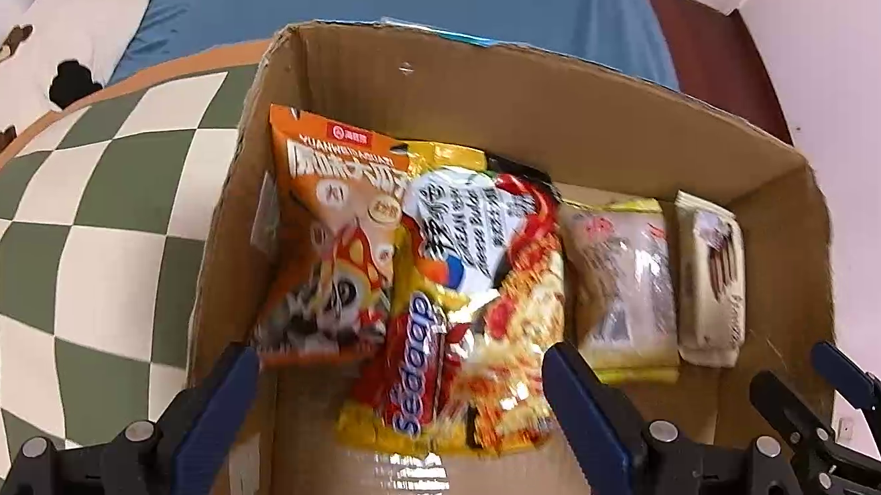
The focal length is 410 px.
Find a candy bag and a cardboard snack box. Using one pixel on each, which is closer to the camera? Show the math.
Candy bag: at (341, 178), depth ≈ 16.3 cm
Cardboard snack box: at (587, 123), depth ≈ 18.8 cm
Comparison: 16.3 < 18.8
Answer: candy bag
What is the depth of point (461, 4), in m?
0.714
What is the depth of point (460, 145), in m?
0.221
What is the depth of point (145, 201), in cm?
22.0
